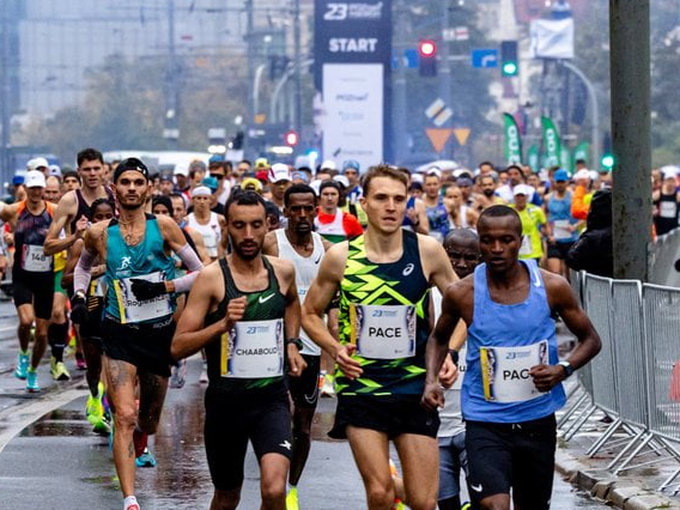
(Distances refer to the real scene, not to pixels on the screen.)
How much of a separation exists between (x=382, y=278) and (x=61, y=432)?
6921mm

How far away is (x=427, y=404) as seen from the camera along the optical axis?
838 cm

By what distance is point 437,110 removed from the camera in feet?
243

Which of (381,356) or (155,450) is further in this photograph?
(155,450)

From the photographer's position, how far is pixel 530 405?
8.18 meters

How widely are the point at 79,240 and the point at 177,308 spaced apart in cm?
291

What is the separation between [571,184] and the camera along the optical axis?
3145 centimetres

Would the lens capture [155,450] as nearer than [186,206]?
Yes

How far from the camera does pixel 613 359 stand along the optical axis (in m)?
14.7

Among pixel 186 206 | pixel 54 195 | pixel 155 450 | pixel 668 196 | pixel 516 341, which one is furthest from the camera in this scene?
pixel 668 196

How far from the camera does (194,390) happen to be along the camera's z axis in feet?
60.7

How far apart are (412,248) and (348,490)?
14.1 ft

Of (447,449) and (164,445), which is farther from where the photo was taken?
(164,445)

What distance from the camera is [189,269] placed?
1132 cm

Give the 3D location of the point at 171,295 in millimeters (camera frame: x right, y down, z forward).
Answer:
(-877, 209, 11261)

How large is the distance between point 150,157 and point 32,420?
194 ft

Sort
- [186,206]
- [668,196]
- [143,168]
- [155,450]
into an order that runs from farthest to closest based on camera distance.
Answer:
[668,196] > [186,206] > [155,450] > [143,168]

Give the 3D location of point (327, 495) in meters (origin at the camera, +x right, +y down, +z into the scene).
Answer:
(-0.07, 1.39, 12.52)

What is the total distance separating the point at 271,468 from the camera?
8.49 meters

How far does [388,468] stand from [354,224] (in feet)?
27.3

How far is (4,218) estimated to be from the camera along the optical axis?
817 inches

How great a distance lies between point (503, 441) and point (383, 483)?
524mm

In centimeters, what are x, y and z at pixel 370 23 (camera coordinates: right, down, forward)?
(83, -635, 5954)
